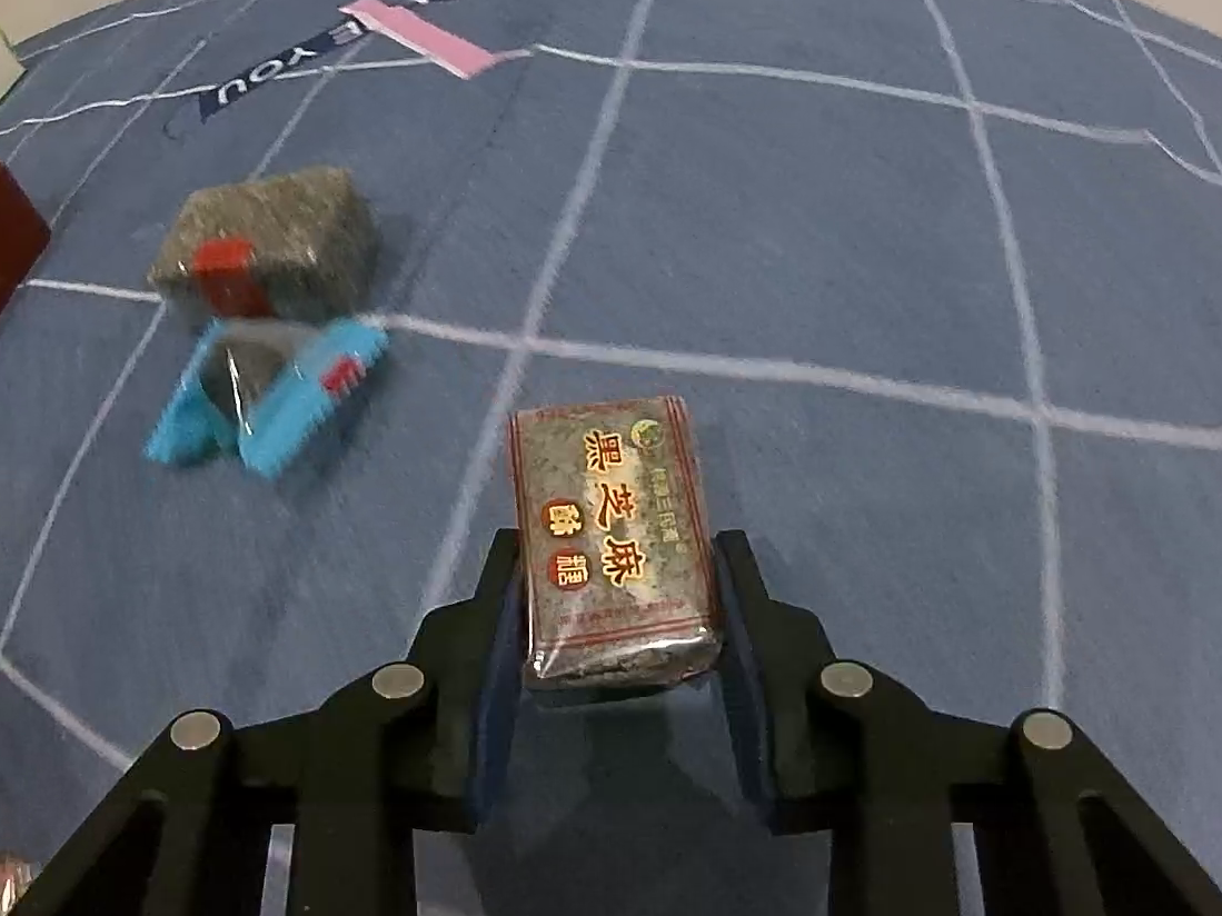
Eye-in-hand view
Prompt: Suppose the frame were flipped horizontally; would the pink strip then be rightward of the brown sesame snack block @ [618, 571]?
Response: yes

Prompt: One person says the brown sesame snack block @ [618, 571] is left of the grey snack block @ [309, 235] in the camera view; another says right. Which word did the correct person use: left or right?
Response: right

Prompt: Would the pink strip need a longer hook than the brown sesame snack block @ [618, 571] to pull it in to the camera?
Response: yes

